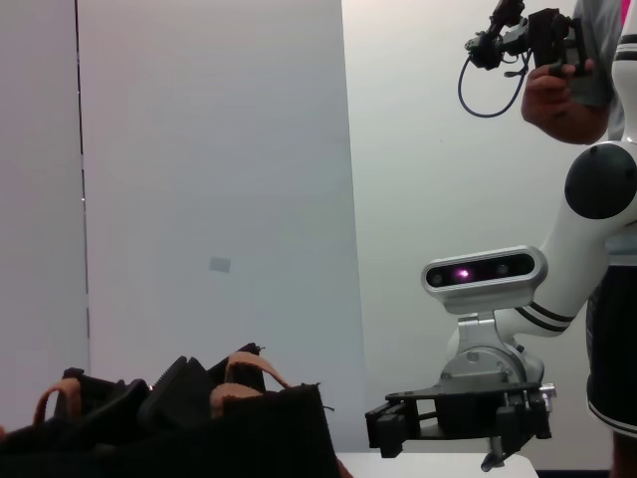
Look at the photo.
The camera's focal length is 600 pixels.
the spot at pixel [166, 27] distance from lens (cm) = 93
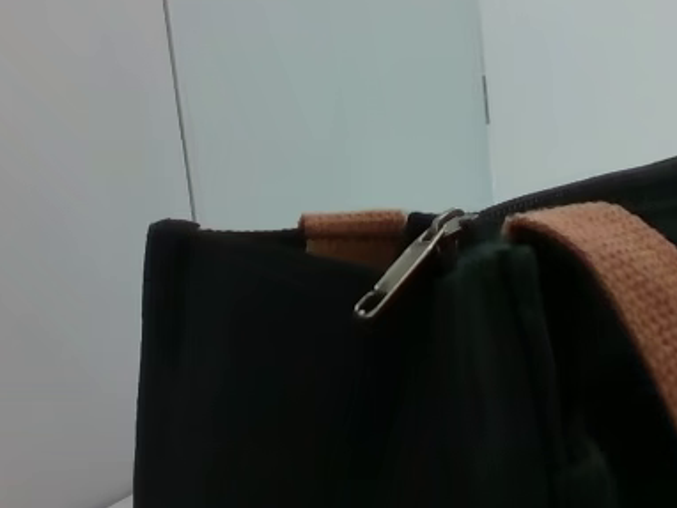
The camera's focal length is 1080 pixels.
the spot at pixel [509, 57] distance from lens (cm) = 98
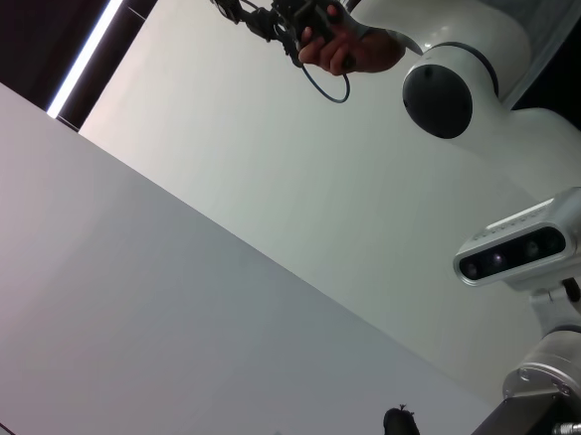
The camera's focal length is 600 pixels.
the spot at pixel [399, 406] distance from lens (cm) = 80
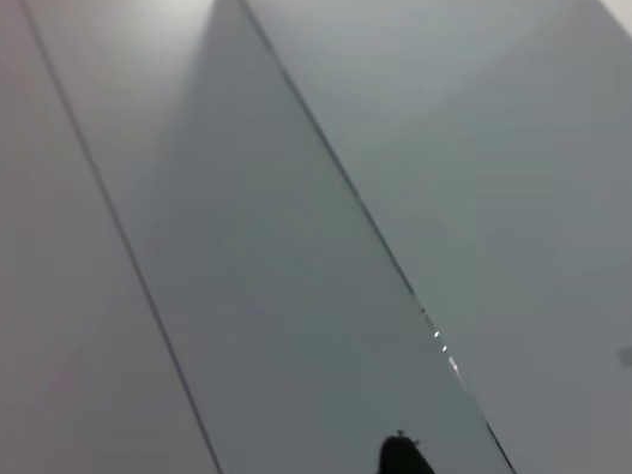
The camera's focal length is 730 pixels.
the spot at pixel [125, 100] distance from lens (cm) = 84
